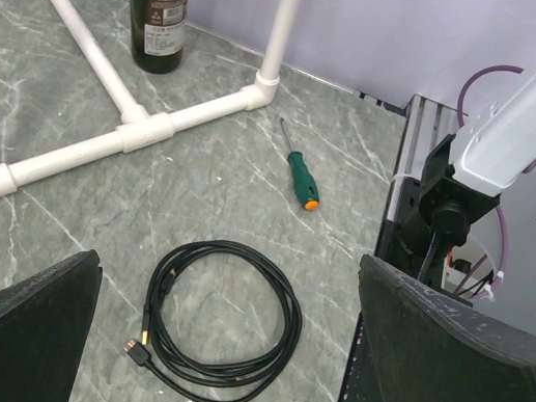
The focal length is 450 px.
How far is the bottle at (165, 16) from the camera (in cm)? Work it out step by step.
Physical size ≈ 7.0 cm
Edge pixels: (131, 16), (186, 16)
Size in pixels = 186 - 131 = 55 px
Distance = focal length × physical size / size in pixels = 450 × 7.0 / 55 = 57.3 cm
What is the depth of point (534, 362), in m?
0.066
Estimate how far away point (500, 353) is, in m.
0.072
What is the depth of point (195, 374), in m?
0.428
